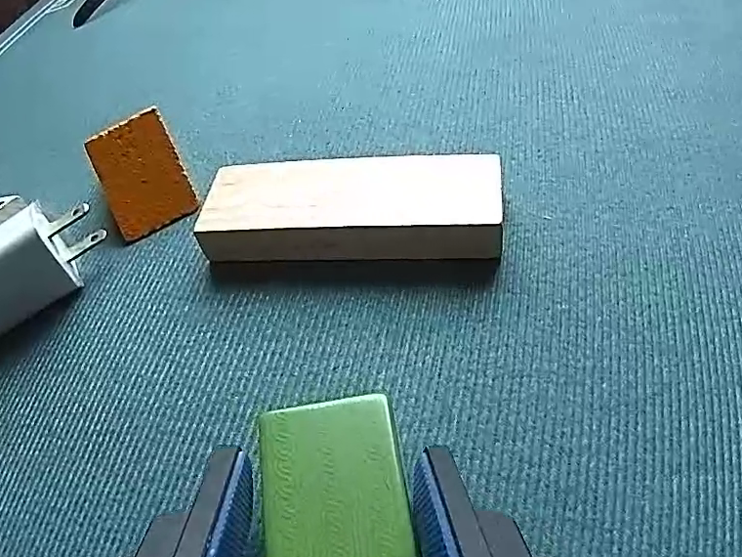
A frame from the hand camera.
If the wooden block seen at (353,205) were nudged slightly to the left from the camera's view, would the wooden block seen at (353,205) and the orange block seen at (141,173) end up further apart or closer together?
Closer together
To blur out the orange block seen at (141,173) for privacy, which half of the image should I blur, right or left?
Left
Would pulling the white charger seen at (9,269) toward the green block seen at (336,503) mean dragging it to the left in the image?
No
Suppose the white charger seen at (9,269) is pushed on its left side, camera view. Does it slide toward the wooden block seen at (353,205)?
Yes
If a point cloud filter discards everything nearer than a cutoff distance, which of the orange block seen at (141,173) or the green block seen at (336,503) could survive while the other is cut?
The orange block
For the orange block seen at (141,173) and the green block seen at (336,503) to be equally far from the camera by moving only the orange block seen at (141,173), should the orange block seen at (141,173) go away from the camera or toward the camera?
Toward the camera
